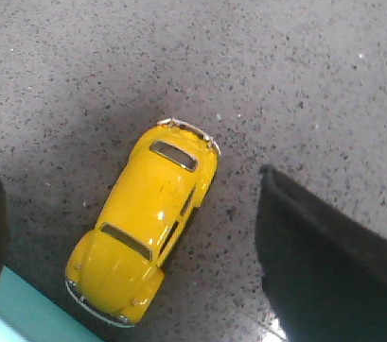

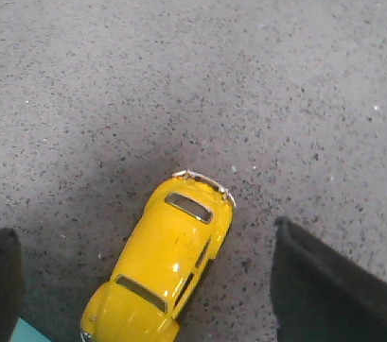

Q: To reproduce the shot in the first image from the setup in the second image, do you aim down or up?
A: Down.
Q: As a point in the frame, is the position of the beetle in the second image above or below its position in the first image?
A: Below.
